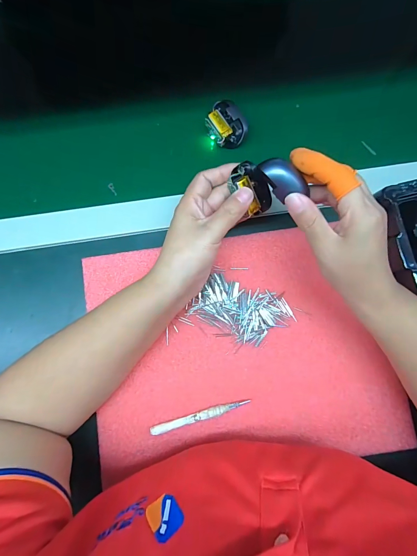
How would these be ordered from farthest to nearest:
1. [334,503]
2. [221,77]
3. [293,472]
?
[221,77] → [293,472] → [334,503]

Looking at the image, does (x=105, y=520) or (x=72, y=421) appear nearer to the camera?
(x=105, y=520)

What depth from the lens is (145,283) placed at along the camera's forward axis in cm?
27.6

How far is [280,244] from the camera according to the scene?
348 millimetres

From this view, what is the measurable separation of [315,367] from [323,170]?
212 millimetres

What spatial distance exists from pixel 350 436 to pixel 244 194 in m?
0.286

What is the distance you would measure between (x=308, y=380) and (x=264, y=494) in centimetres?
13.5

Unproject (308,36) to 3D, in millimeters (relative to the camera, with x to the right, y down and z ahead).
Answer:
(192, -467, 563)

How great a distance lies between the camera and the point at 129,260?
34.5cm

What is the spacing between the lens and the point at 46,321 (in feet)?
1.169

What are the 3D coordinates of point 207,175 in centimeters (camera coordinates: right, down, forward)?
(-0.1, -10.4, 29.6)

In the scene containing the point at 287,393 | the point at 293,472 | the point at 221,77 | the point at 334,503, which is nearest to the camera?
the point at 334,503

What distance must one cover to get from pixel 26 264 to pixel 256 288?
0.283 metres

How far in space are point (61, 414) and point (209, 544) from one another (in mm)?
172

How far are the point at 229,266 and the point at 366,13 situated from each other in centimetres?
55.5

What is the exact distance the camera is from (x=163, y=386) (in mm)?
326

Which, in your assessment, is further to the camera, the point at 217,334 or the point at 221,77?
the point at 221,77

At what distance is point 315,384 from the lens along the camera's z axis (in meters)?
0.328

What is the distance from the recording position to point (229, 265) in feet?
1.131

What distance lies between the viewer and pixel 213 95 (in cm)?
63.7

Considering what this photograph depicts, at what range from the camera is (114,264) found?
345 millimetres

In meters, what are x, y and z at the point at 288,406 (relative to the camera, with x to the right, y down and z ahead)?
(0.089, 0.144, 0.325)

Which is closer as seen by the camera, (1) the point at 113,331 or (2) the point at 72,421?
(1) the point at 113,331
